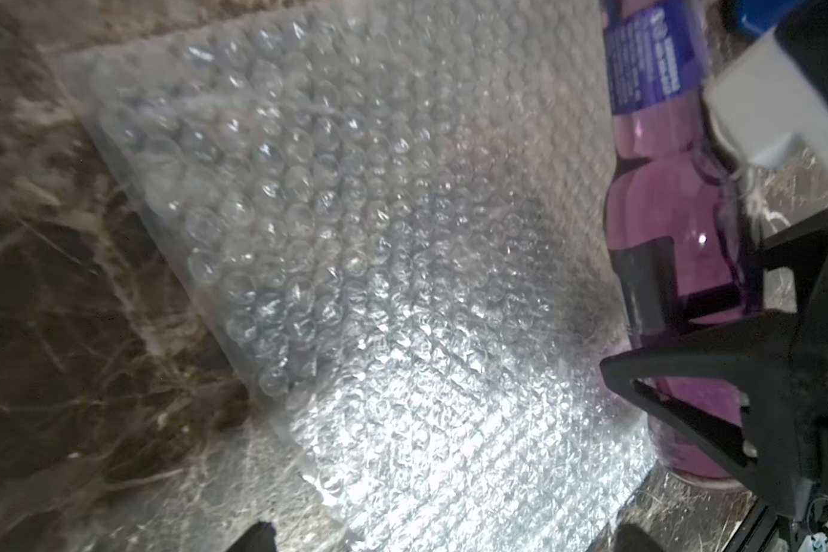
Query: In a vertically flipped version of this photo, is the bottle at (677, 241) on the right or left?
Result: right
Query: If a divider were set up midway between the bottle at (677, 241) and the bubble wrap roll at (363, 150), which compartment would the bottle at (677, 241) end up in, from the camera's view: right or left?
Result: right
